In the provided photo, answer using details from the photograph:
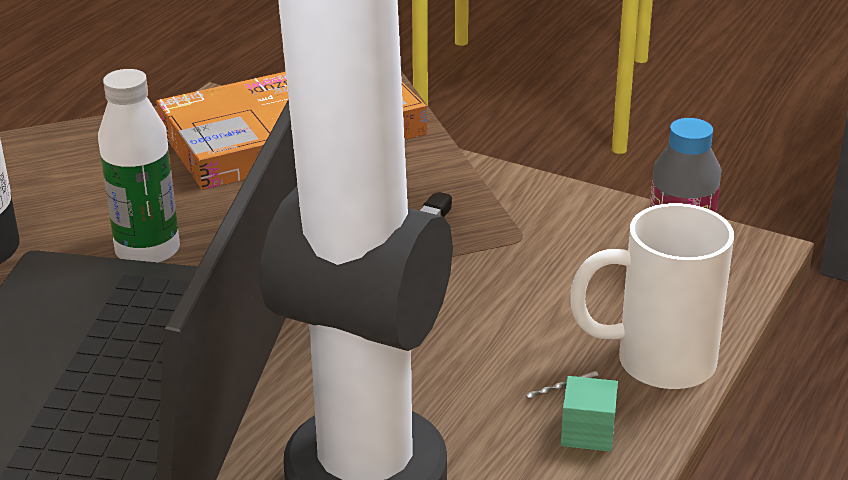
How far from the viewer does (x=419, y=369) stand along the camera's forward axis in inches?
38.94

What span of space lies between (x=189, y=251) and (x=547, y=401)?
0.313 meters

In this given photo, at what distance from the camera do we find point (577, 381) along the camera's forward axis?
92.7 cm

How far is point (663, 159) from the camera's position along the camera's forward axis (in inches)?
41.43

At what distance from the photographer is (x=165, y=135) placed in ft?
3.471

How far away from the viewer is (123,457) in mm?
898

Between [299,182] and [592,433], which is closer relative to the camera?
[299,182]

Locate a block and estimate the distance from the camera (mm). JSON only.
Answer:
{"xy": [589, 413], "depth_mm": 905}

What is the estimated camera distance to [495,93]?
2.916 meters

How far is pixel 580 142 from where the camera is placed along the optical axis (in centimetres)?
275.1

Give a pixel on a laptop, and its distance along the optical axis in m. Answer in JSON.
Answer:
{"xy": [113, 343], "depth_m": 0.993}

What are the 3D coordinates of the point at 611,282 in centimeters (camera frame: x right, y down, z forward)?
(13.7, 3.1, 107.2)

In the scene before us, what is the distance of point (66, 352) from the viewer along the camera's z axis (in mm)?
987

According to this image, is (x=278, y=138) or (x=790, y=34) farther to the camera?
(x=790, y=34)

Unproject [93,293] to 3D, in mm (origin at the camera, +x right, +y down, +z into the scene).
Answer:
(-236, 38, 1043)

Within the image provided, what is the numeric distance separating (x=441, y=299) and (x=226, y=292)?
11.9 centimetres

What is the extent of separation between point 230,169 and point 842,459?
1.169m

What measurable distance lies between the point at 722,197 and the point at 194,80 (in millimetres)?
1095
